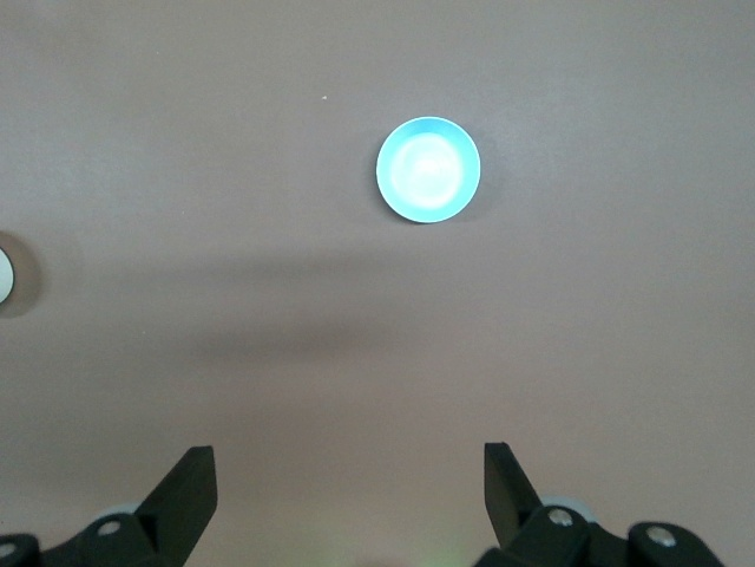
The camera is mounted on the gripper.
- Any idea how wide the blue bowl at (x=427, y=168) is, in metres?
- Around 0.126 metres
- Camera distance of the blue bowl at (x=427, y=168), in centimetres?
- Around 56.5 centimetres
